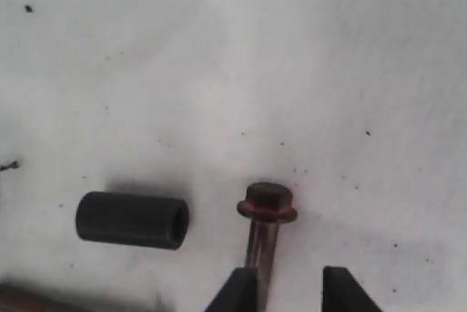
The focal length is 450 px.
How wide is the loose sleeve located at 132,219 from the gripper's point of view? Roughly is fine.
Maybe 0.02 meters.
How big is the loose sleeve located at 132,219 along its longest side? Roughly is fine.
0.04 meters end to end.
I'm wondering how far the copper bolt located at 267,221 is from the loose sleeve located at 132,219. Roughly is fine.
Approximately 0.05 meters.
